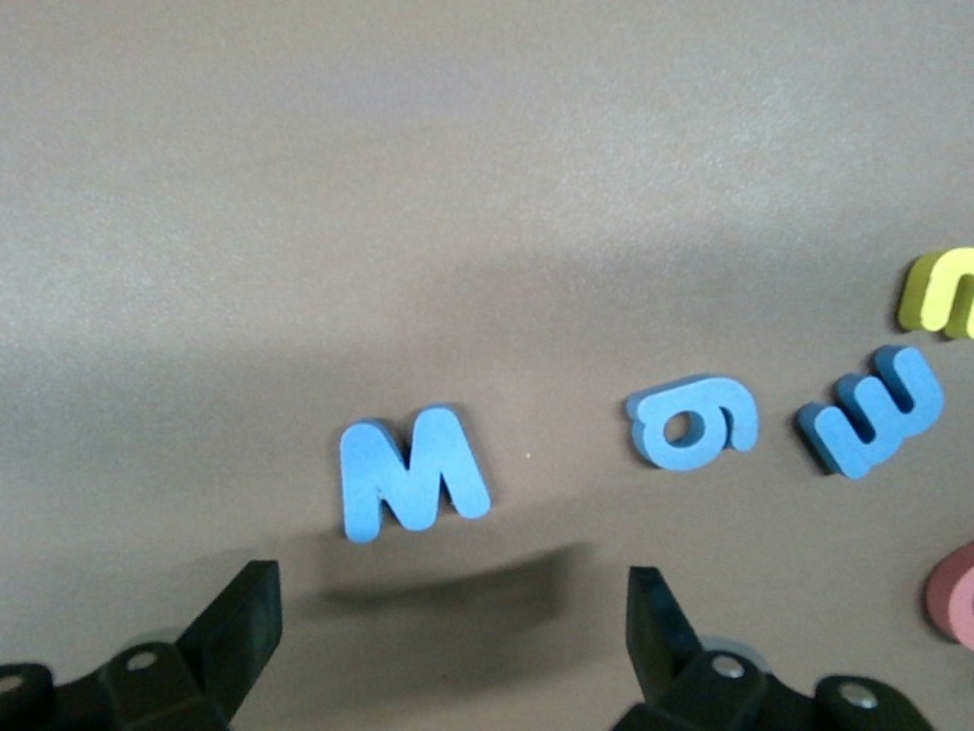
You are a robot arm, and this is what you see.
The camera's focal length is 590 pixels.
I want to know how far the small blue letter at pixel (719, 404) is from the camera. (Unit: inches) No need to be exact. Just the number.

6

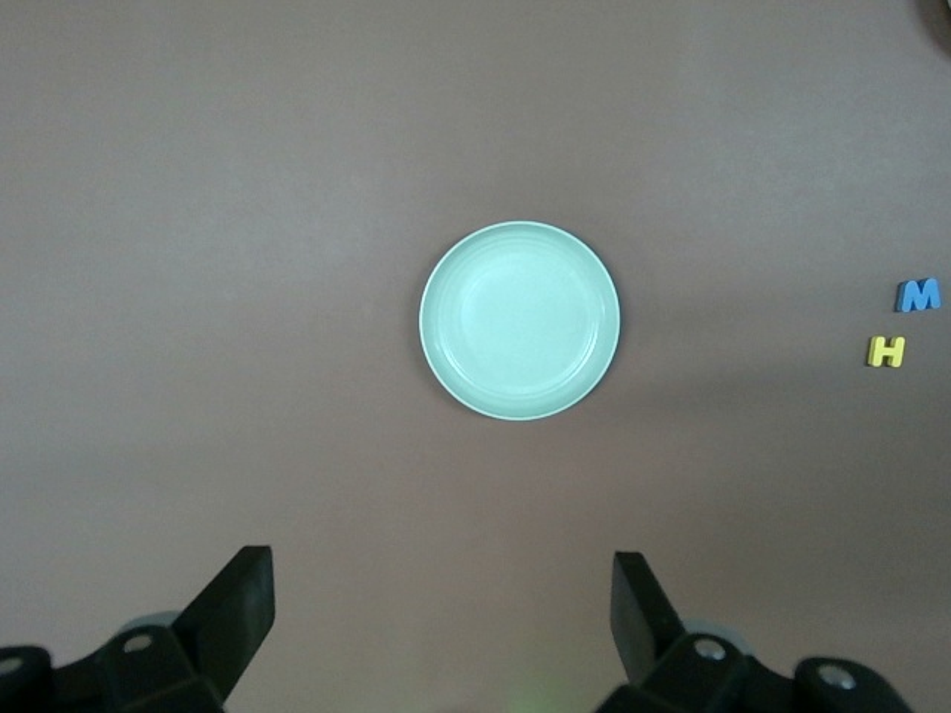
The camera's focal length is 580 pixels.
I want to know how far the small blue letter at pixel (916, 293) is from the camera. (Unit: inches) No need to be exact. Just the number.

23

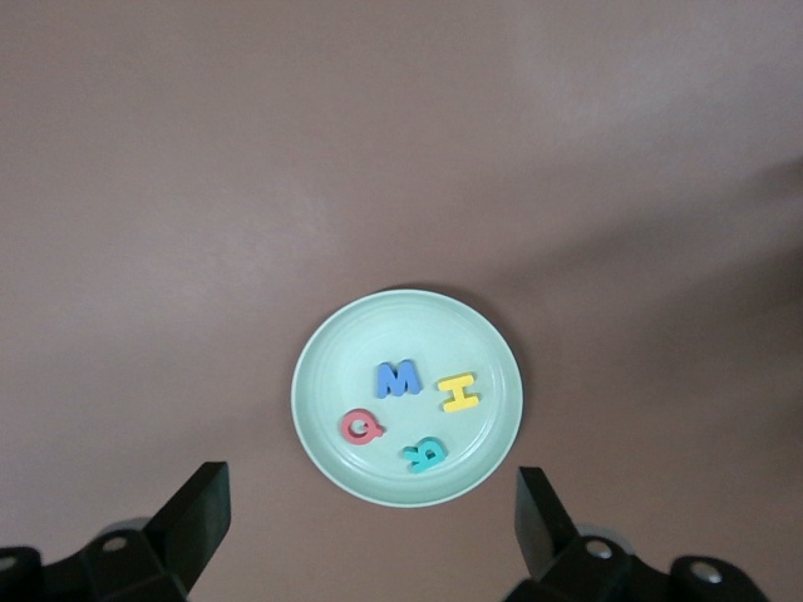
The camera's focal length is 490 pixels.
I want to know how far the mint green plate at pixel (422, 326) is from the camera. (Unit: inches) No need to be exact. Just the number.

17

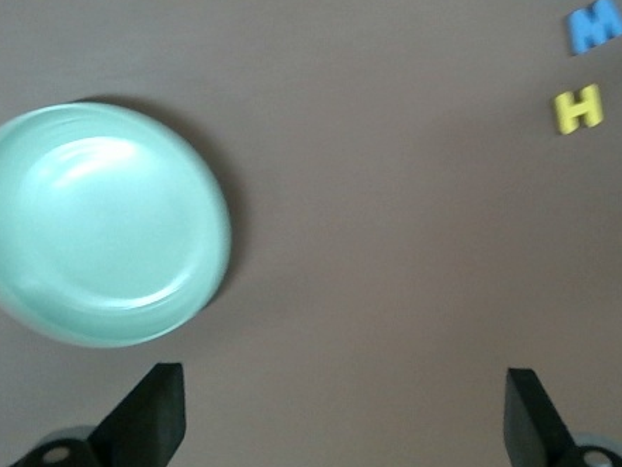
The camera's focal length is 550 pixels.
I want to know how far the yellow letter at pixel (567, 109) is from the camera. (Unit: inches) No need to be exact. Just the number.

17

